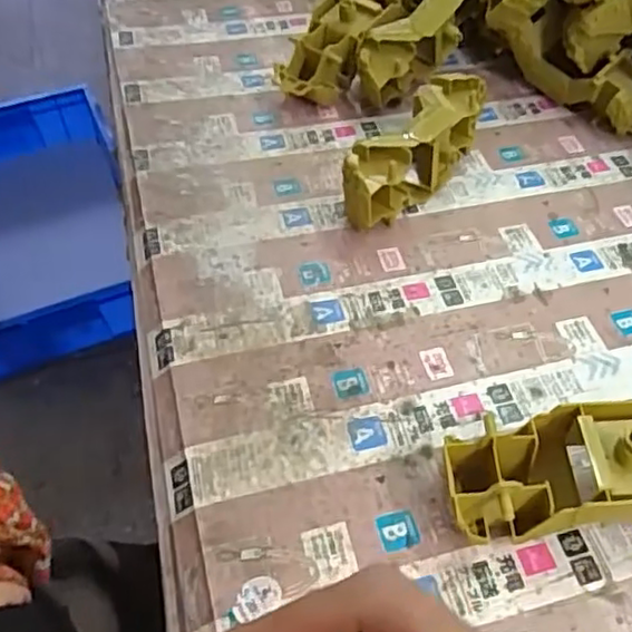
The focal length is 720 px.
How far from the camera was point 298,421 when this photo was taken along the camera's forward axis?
1.369ft

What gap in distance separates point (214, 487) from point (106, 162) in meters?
1.43

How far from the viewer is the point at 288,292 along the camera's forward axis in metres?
0.48

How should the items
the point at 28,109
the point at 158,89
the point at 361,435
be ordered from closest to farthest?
the point at 361,435, the point at 158,89, the point at 28,109

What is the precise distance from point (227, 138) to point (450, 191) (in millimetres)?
194

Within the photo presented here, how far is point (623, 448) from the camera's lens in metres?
0.34

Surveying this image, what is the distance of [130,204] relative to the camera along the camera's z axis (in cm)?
56.1

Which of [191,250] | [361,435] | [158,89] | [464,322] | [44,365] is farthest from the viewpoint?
[44,365]

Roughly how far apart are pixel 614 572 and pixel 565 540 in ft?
0.09

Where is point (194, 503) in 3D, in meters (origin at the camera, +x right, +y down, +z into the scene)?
(-0.063, 0.098, 0.390)

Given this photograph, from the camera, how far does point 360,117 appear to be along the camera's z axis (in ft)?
2.04

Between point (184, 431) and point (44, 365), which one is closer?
point (184, 431)

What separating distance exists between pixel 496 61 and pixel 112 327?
35.47 inches

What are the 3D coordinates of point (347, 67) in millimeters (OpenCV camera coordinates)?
(28, -215, 610)

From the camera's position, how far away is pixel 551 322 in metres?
0.46

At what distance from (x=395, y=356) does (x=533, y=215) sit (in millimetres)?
177

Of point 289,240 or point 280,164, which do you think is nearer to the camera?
point 289,240

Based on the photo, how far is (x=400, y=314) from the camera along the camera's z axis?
0.47 metres

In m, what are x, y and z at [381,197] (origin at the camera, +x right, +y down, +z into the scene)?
(0.048, -0.085, 0.505)

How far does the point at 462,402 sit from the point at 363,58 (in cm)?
32.4

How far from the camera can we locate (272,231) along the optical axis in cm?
52.7

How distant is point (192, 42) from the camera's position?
71.4 centimetres
